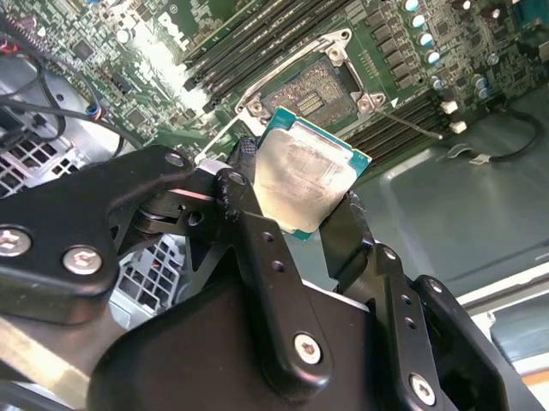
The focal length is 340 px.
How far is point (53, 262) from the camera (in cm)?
5.7
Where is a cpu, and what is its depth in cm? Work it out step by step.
Position in the image: (311, 179)
Edge pixels: (256, 151), (339, 200)
Size in pixels = sqrt((339 - 256)^2 + (200 - 151)^2) = 96 px
Real size ≈ 4.2 cm
Depth = focal length * real size / size in pixels = 340 * 4.2 / 96 = 14.9 cm
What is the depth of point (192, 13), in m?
0.233
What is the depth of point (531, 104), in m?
0.251
